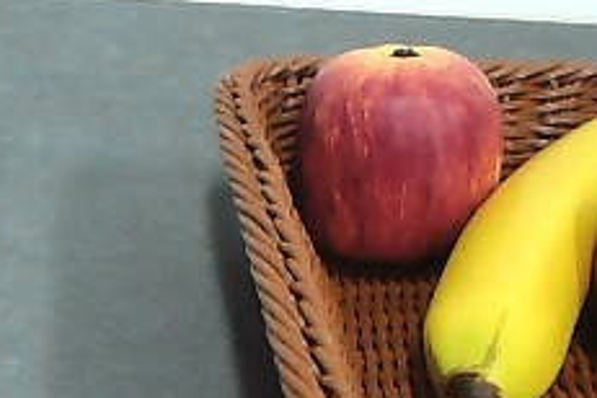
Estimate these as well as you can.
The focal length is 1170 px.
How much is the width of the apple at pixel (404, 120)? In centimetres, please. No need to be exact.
Close to 7 centimetres.
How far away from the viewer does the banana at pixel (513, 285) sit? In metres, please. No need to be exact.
Roughly 0.33 metres.
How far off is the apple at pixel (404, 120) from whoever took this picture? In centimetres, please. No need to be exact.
The apple at pixel (404, 120) sits about 37 centimetres away.
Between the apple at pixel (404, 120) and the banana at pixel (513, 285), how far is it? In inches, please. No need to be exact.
~3 inches
